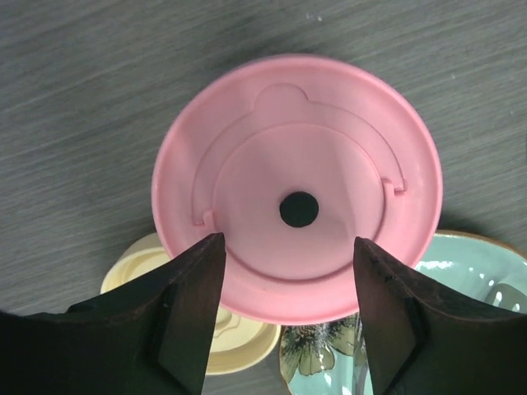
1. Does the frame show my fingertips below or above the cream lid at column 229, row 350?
The fingertips appear above the cream lid at column 229, row 350 in the frame.
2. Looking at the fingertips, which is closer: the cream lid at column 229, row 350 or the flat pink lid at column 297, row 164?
That would be the flat pink lid.
